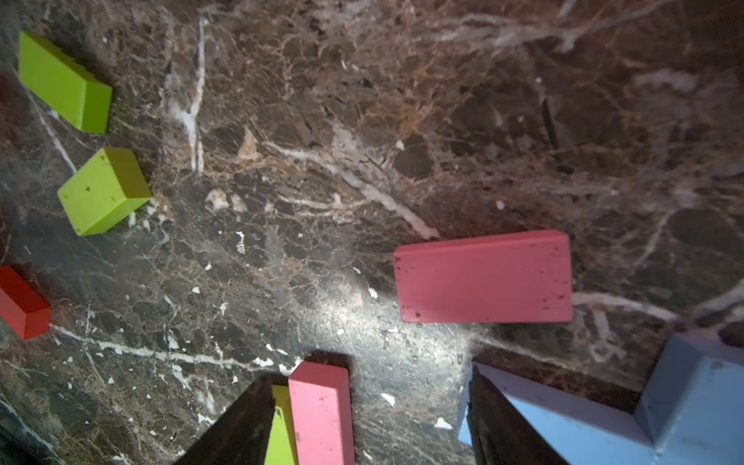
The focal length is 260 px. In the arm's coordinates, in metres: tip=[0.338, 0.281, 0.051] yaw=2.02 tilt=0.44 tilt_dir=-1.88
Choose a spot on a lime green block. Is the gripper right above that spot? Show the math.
Lime green block: pixel (107, 189)
Where the gripper would land: (393, 338)
Offset right in the picture ≈ -0.165 m
Offset up in the picture ≈ 0.066 m
Picture right, in the arm's axes = (cos(yaw), sin(yaw)) = (cos(2.02), sin(2.02)) = (-0.434, 0.901)
Picture up, in the arm's axes = (-sin(yaw), cos(yaw)) = (-0.901, -0.434)
Move = offset right × picture right + offset up × picture up = -0.165 × (-0.434, 0.901) + 0.066 × (-0.901, -0.434) = (0.012, -0.177) m
Goal = tip + move = (0.338, 0.281) + (0.012, -0.177) = (0.350, 0.104) m
Length of the move = √(0.012² + (-0.177)²) = 0.177 m
Lined up (within 0.02 m)? 0.177 ≥ 0.02, so no
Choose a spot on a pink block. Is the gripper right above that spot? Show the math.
Pink block: pixel (492, 278)
Where the gripper would land: (393, 338)
Offset right in the picture ≈ 0.040 m
Offset up in the picture ≈ 0.037 m
Picture right, in the arm's axes = (cos(yaw), sin(yaw)) = (cos(2.02), sin(2.02)) = (-0.434, 0.901)
Picture up, in the arm's axes = (-sin(yaw), cos(yaw)) = (-0.901, -0.434)
Move = offset right × picture right + offset up × picture up = 0.040 × (-0.434, 0.901) + 0.037 × (-0.901, -0.434) = (-0.051, 0.020) m
Goal = tip + move = (0.338, 0.281) + (-0.051, 0.020) = (0.287, 0.301) m
Length of the move = √((-0.051)² + 0.020²) = 0.055 m
Lined up (within 0.02 m)? 0.055 ≥ 0.02, so no
